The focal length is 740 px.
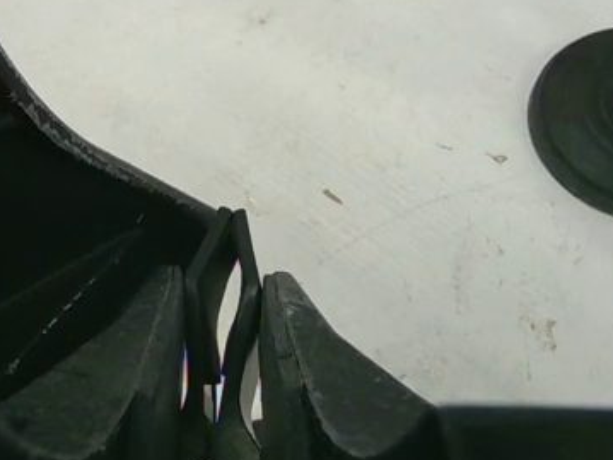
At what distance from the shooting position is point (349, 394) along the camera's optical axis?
0.282 feet

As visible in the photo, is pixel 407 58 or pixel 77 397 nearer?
pixel 77 397

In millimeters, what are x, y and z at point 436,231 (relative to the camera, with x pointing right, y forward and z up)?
(67, 397, 0)

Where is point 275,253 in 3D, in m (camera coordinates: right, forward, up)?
(-0.017, 0.391, -0.012)

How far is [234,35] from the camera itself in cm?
44.5

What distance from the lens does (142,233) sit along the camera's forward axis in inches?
5.69

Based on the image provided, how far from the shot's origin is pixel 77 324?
0.132m

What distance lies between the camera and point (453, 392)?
36.5 cm

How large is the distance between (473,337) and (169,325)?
287mm

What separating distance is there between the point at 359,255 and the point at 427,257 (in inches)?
1.37

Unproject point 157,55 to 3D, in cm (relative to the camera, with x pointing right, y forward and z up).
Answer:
(-9.0, 43.9, 10.5)

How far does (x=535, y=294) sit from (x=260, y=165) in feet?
0.517

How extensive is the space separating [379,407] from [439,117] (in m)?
0.358

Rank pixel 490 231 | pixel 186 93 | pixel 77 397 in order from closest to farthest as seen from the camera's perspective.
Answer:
pixel 77 397, pixel 490 231, pixel 186 93

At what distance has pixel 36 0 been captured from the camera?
1.494 ft

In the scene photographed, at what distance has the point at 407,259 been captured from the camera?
1.281 feet

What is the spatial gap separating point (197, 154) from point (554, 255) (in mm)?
196

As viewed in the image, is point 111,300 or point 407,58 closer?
point 111,300

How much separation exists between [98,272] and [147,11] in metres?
0.353

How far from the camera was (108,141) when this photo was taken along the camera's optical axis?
16.41 inches

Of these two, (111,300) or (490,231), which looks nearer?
(111,300)

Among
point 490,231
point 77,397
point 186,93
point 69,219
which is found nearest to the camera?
point 77,397

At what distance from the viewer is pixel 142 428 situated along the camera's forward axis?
2.89 inches
